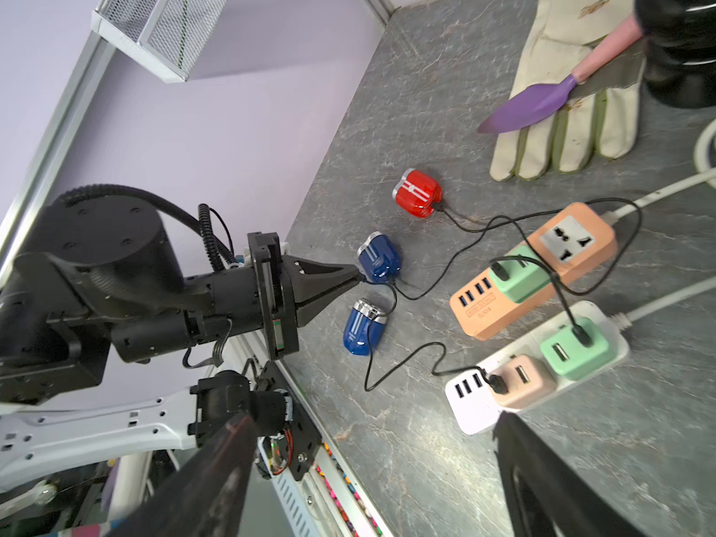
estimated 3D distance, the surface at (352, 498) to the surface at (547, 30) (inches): 24.2
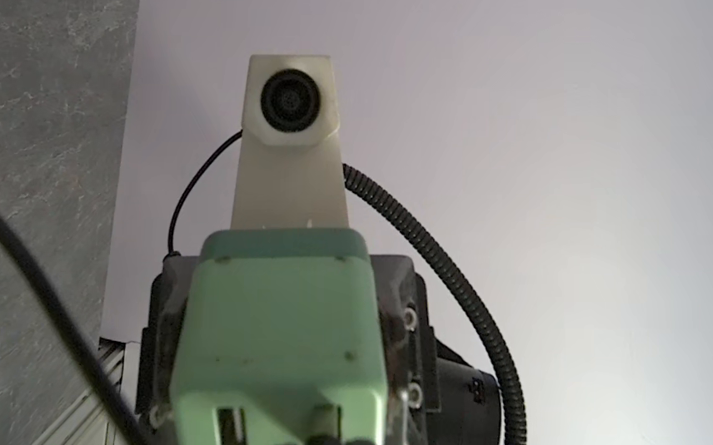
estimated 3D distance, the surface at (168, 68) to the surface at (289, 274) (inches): 24.3
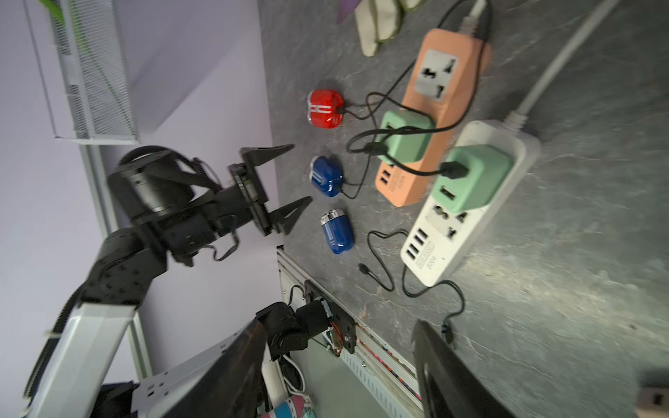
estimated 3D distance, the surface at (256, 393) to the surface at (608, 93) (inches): 9.8
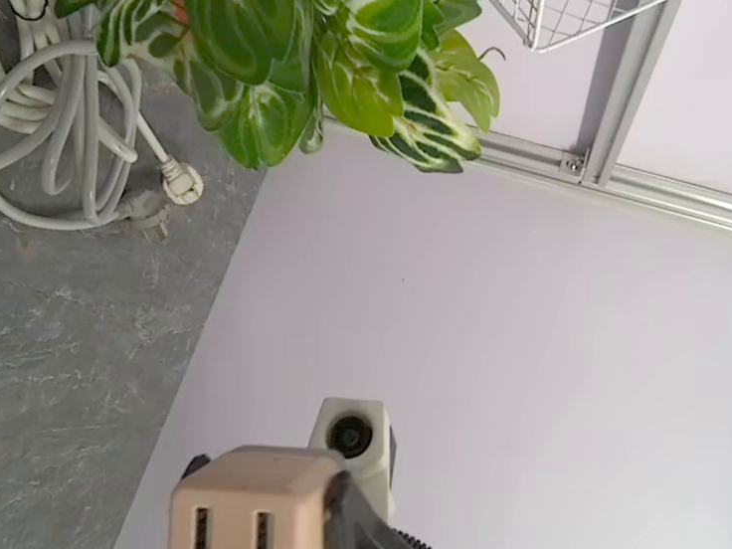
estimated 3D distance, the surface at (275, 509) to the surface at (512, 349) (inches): 24.9
